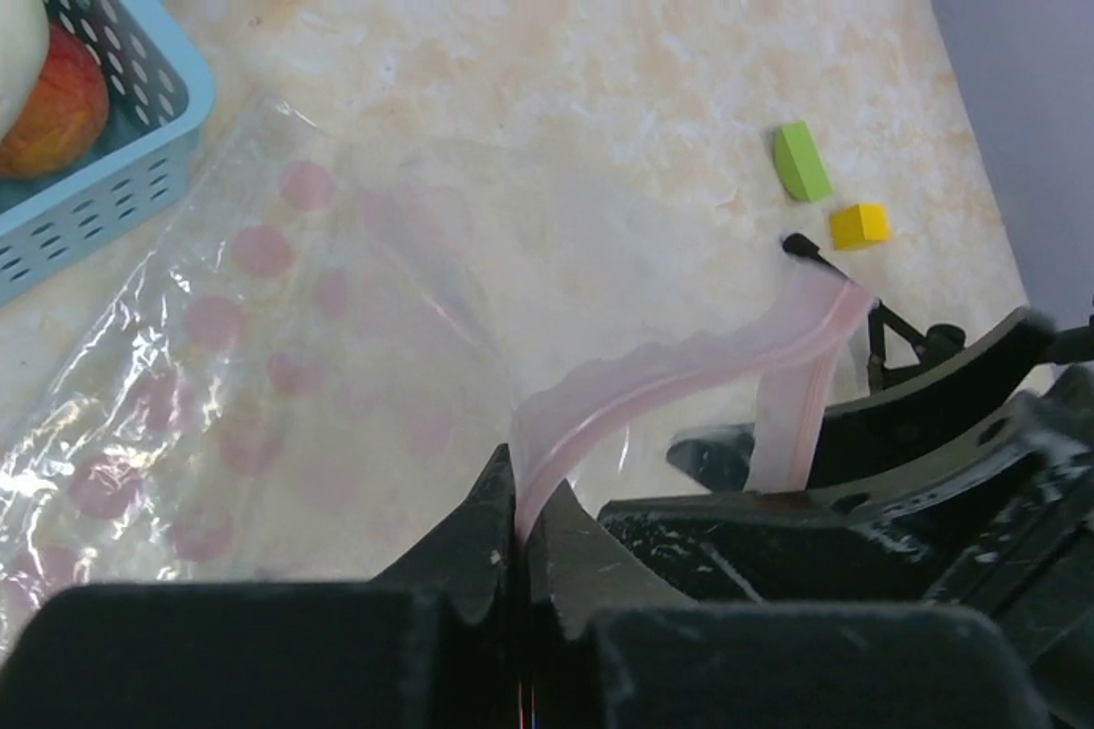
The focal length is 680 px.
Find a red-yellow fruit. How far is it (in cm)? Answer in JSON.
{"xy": [54, 133], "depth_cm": 24.3}
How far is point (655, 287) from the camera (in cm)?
40.7
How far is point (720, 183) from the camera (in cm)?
44.2
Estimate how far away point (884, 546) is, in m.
0.144
